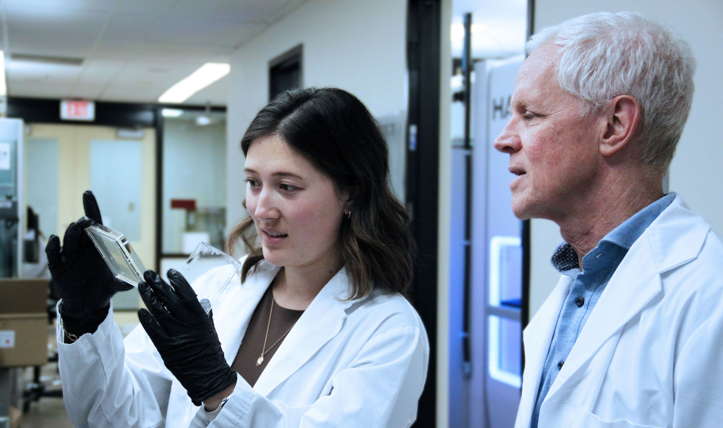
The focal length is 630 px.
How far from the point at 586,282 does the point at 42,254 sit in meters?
5.82

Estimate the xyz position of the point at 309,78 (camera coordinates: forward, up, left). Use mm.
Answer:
(4488, 969, 372)

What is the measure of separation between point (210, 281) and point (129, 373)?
0.28m

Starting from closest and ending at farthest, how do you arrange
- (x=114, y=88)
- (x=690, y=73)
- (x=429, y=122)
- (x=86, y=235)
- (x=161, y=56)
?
(x=690, y=73), (x=86, y=235), (x=429, y=122), (x=161, y=56), (x=114, y=88)

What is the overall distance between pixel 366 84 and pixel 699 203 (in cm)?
226

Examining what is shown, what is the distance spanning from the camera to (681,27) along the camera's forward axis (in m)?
1.82

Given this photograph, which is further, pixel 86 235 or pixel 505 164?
pixel 505 164

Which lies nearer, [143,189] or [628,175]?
[628,175]

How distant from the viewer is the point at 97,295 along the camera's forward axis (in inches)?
50.9

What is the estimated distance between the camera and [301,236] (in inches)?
53.4

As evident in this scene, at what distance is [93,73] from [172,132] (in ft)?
6.89

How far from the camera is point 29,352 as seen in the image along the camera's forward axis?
3613 mm

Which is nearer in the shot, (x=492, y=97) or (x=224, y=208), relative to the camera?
(x=492, y=97)

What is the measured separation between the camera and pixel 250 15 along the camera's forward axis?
491 centimetres

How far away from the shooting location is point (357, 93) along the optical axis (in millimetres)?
3811

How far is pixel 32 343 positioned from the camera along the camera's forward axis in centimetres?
362

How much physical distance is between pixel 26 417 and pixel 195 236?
4.76 m

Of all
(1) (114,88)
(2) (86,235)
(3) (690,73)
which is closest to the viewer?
(3) (690,73)

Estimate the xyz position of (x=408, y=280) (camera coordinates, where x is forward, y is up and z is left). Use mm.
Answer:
(1458, -154, -108)

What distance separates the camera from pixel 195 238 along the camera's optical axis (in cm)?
934

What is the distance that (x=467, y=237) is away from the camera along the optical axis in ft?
11.8

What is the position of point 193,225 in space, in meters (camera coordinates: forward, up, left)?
(9.42, -0.17, 2.53)

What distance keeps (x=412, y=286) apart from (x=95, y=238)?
2178 millimetres
